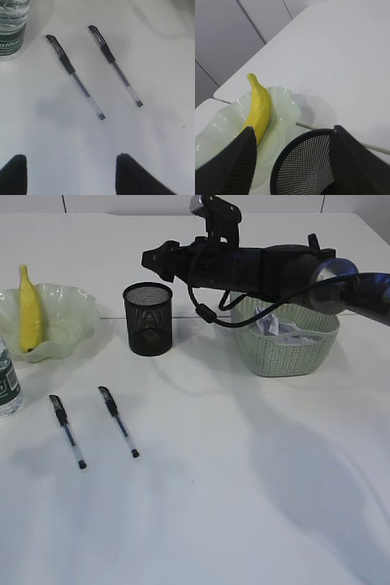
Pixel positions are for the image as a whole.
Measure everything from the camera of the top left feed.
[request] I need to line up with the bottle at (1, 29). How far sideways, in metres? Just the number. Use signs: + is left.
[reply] 0.073
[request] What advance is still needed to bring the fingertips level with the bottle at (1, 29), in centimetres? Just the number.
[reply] 16.5
